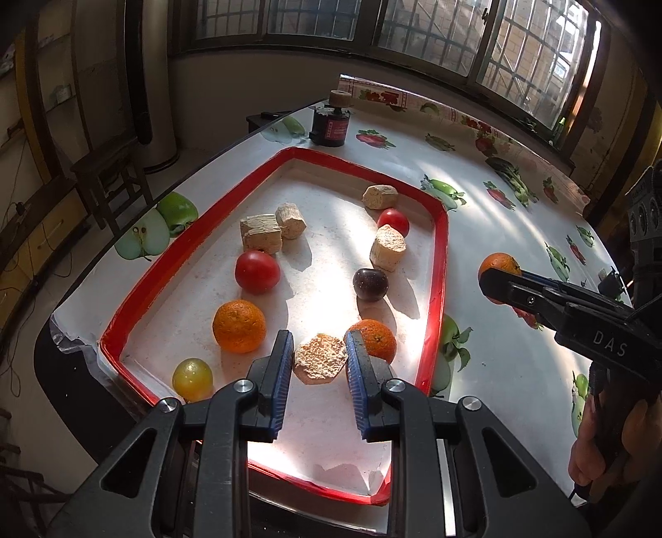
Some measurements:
### In a frame centered on the dark plum with image x pointing right, is the x coordinate of the orange at (x=240, y=324) positive or negative?
a: positive
b: negative
b

### If someone behind the camera can't find the orange at (x=240, y=324), should I say check to the right or left of the dark plum?
a: right
b: left
b

### If this camera image were flipped horizontally once, which side of the yellow-green grape at (x=191, y=378) would the cork lid be on: right or left?
a: left
b: right
a

### If the arm swaps the places of the yellow-green grape at (x=191, y=378) and the cork lid, which way does the cork lid travel in the image, right or left?
a: left
b: right
a

### If the camera may only move in a straight line, which of the dark plum or the cork lid is the longer trip to bump?
a: the cork lid
b: the dark plum
a

### Should the photographer's focus distance for the cork lid be set farther or nearer compared with that for the yellow-green grape at (x=191, y=378)?
a: farther
b: nearer
a

